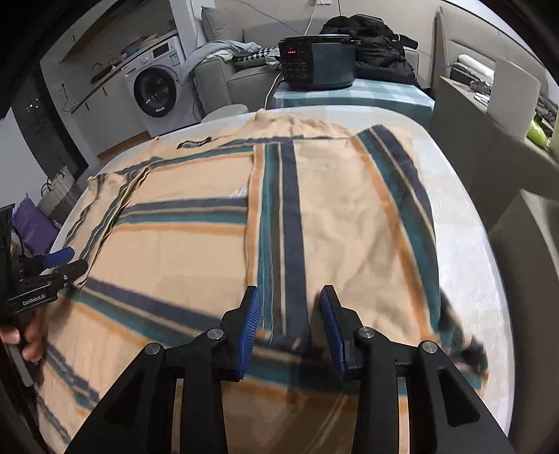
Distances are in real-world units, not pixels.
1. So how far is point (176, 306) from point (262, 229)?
~9.4 cm
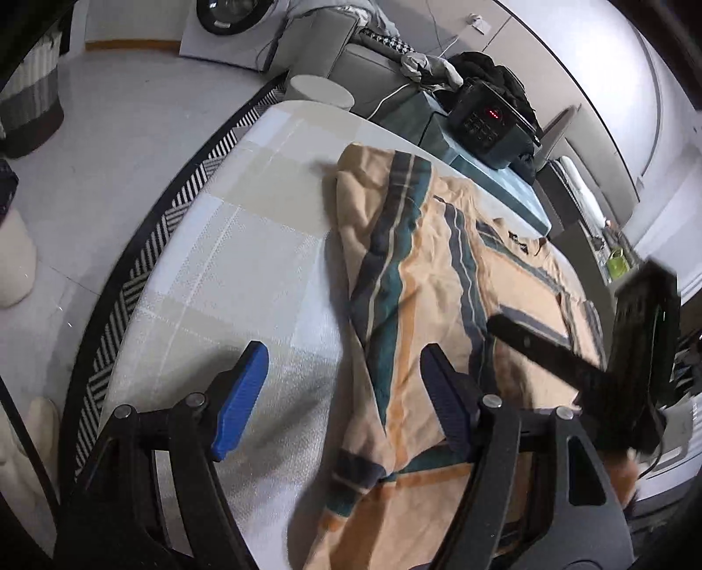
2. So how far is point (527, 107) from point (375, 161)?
~145.9 cm
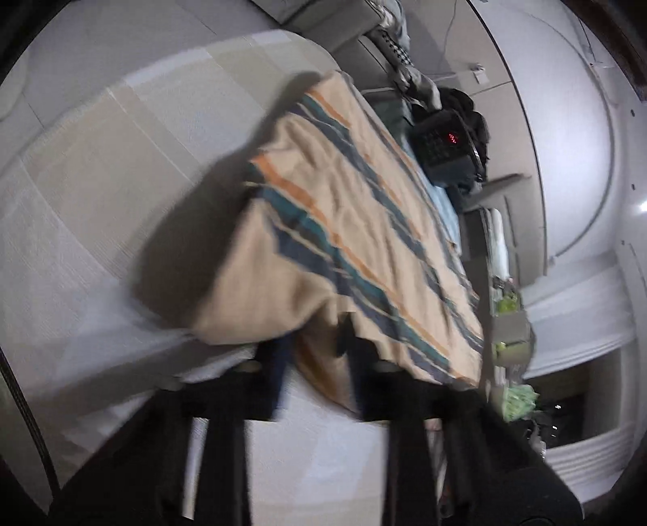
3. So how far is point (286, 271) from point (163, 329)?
~6.5 cm
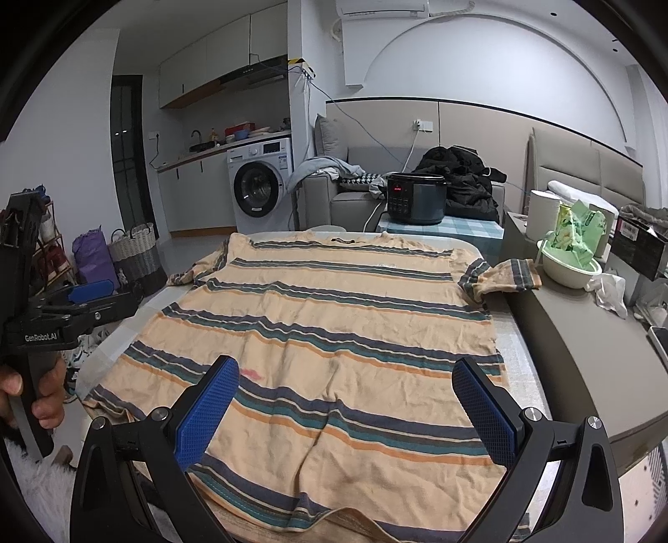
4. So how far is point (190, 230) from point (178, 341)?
~299.3 cm
